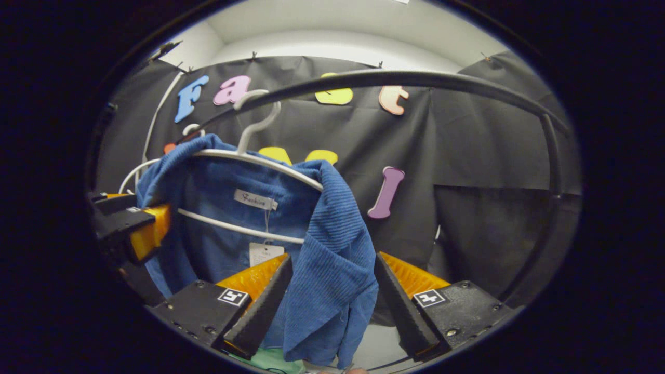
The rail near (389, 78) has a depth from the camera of 9.7 cm.
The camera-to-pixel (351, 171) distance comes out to 75.6 cm.
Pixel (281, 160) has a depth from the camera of 70.4 cm.
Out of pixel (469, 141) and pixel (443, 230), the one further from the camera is pixel (443, 230).
